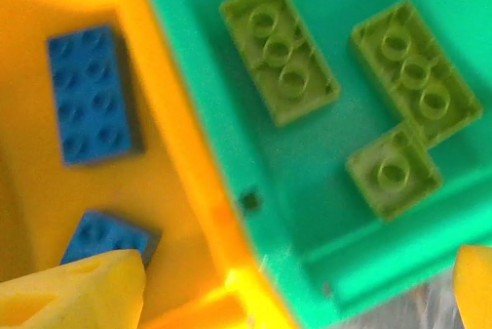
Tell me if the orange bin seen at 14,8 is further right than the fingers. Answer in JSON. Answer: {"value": false}
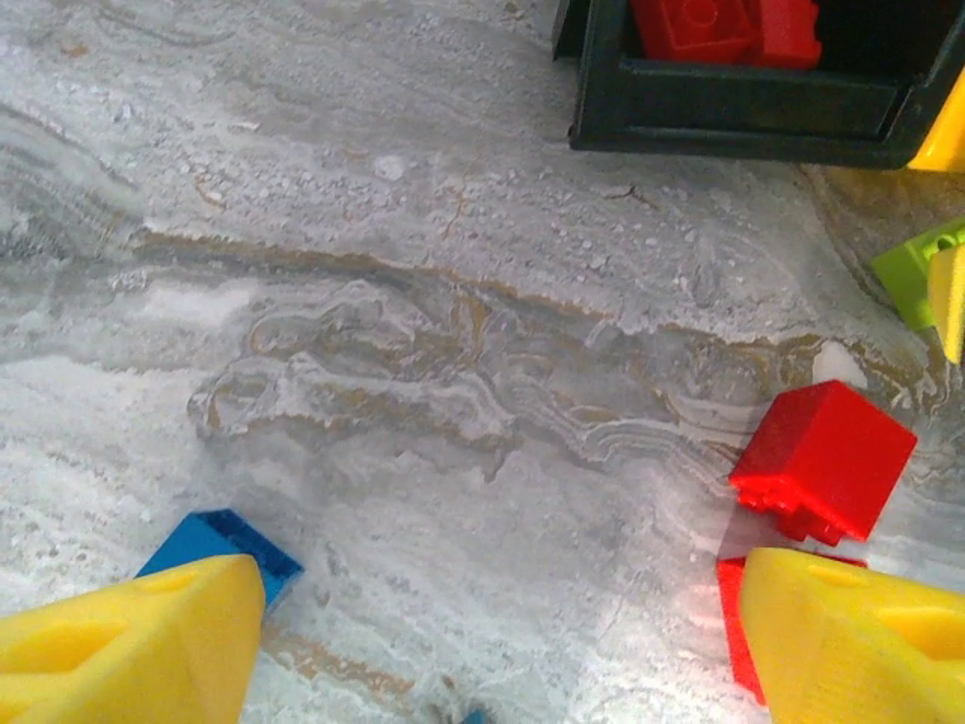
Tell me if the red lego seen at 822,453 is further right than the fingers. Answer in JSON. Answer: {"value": true}
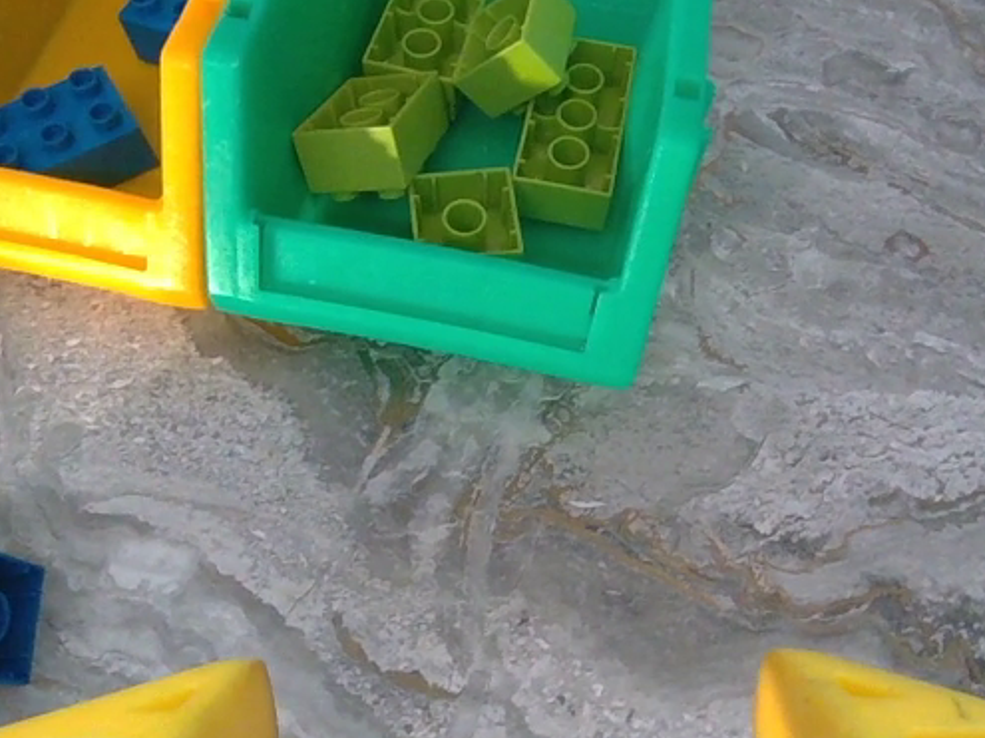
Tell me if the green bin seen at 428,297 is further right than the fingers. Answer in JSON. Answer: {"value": false}
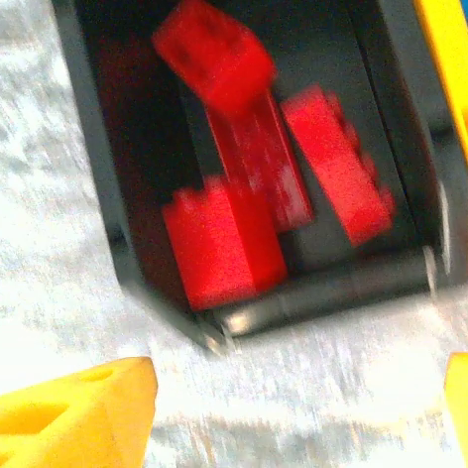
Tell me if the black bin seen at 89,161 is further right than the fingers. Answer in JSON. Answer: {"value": false}
